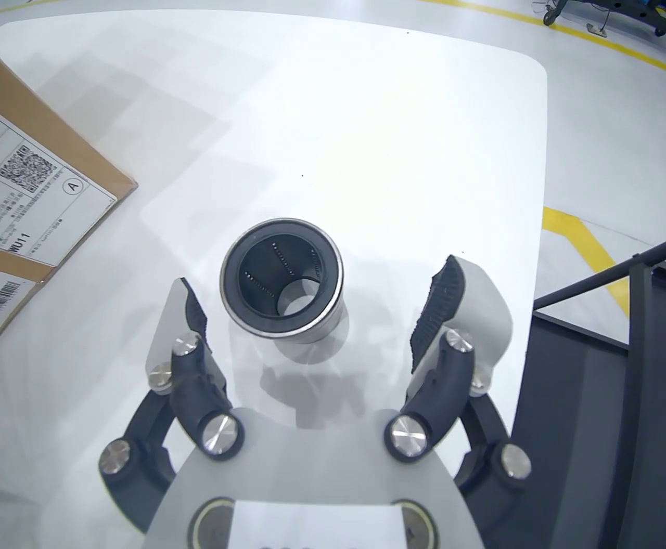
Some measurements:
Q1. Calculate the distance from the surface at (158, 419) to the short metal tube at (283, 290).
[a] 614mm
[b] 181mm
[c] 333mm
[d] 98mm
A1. d

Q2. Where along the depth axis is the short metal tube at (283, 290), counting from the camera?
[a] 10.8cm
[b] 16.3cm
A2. b

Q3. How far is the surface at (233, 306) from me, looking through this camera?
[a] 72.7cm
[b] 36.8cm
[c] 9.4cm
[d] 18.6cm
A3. c

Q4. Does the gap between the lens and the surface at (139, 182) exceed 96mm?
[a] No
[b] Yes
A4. b

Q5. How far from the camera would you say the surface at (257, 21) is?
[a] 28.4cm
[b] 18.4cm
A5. a

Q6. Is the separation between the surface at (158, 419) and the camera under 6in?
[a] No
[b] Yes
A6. b

